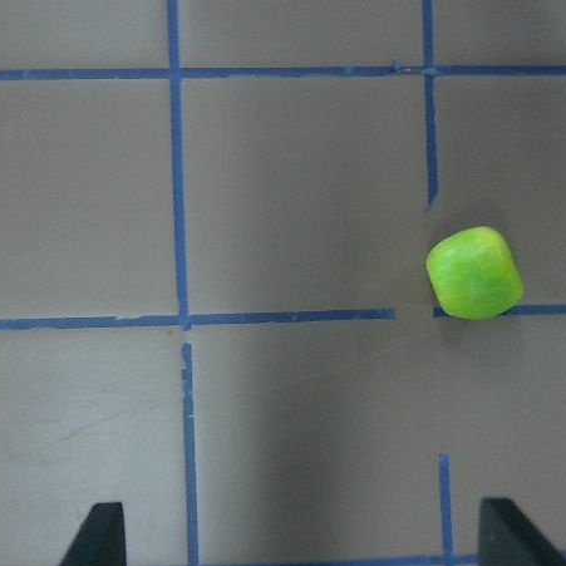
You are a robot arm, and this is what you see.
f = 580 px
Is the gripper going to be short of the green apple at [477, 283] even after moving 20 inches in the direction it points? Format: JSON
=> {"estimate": false}
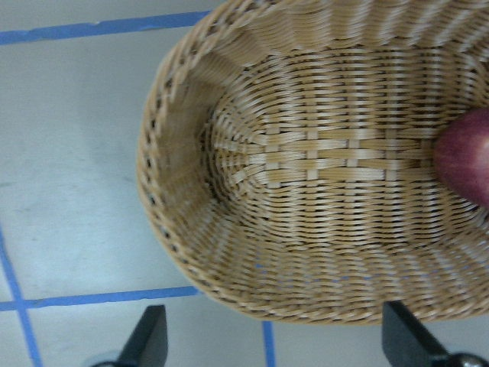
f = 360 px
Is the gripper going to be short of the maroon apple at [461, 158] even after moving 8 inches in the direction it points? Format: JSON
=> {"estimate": false}
